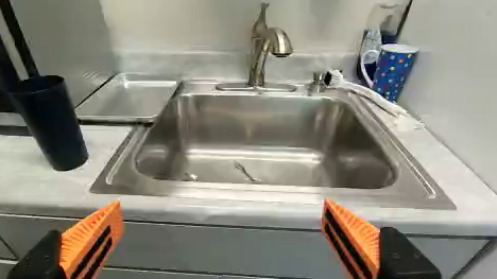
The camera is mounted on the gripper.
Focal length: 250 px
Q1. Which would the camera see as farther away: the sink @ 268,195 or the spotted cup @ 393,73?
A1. spotted cup

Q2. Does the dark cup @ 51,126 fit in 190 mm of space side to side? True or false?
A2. True

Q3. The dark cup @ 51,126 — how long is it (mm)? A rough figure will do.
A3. 175

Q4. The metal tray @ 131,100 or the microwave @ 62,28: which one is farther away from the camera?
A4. metal tray

